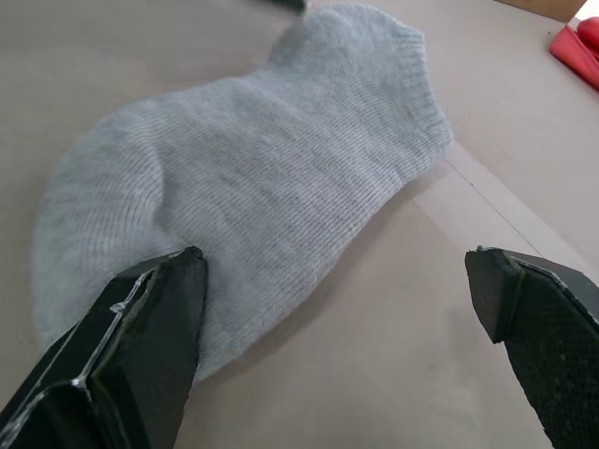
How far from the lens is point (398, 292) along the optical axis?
11.3cm

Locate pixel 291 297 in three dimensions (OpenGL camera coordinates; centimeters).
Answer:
(-0.2, -1.9, -10.1)

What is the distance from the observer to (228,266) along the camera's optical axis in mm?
100

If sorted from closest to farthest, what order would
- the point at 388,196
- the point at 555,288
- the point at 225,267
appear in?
1. the point at 555,288
2. the point at 225,267
3. the point at 388,196

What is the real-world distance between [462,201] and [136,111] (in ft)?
0.394

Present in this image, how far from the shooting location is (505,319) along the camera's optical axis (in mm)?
85

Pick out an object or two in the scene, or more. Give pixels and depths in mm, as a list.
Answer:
- socks (275, 181): 114 mm

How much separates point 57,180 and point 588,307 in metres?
0.120

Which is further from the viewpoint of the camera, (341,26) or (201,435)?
(341,26)

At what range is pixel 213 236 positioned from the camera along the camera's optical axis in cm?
10.2

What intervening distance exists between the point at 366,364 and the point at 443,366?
0.022 metres

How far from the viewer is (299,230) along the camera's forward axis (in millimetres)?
109

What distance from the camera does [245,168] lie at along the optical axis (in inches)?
4.49

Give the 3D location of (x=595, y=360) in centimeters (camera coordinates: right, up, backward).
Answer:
(4.7, -2.2, -6.0)

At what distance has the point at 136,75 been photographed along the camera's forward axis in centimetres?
14.0

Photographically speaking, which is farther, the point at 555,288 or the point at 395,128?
the point at 395,128

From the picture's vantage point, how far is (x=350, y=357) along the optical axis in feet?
0.323

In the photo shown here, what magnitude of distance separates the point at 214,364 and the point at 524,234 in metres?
0.128
